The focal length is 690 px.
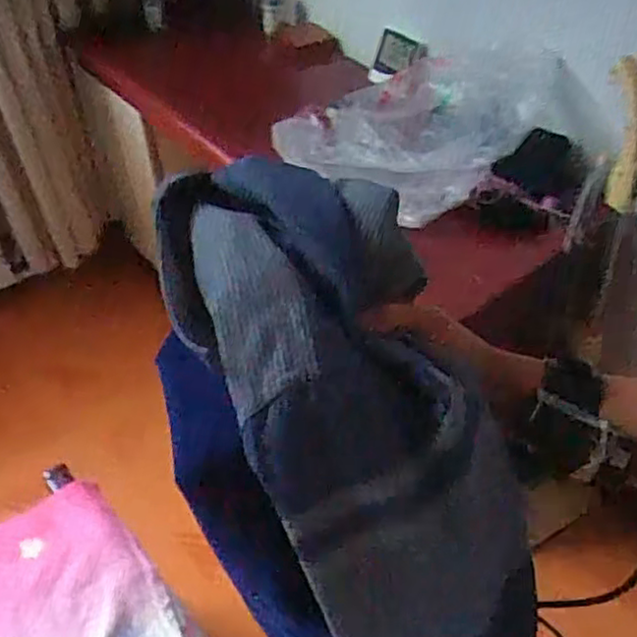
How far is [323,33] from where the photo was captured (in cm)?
146.7

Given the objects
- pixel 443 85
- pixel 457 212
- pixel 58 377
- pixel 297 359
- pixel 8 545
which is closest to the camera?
pixel 297 359

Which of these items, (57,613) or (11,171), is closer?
(57,613)

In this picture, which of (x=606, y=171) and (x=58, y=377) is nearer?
(x=606, y=171)

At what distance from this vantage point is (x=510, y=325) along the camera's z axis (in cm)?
109.7

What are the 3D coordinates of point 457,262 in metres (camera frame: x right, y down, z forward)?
(0.214, -0.086, 1.063)

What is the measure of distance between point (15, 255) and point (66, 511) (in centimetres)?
103.5

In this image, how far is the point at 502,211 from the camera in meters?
1.070

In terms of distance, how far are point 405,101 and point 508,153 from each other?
0.208 metres

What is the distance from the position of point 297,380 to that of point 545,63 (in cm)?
89.4

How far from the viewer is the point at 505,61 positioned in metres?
1.104

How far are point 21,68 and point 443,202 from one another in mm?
938

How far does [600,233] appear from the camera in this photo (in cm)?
100.7

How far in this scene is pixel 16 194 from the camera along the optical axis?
1633 millimetres

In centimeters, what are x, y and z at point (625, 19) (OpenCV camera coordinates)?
(41.1, -40.1, 92.8)

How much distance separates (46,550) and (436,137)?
842 mm

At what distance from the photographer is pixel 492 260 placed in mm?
1072

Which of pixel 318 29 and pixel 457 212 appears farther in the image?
pixel 318 29

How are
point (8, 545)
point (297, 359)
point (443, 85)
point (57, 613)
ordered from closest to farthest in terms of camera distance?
point (297, 359)
point (57, 613)
point (8, 545)
point (443, 85)

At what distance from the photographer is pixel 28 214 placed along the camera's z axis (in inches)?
65.75

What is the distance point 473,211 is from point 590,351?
34.0 centimetres

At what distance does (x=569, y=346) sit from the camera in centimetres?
115.8

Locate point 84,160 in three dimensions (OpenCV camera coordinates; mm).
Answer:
(-540, -363, 1583)
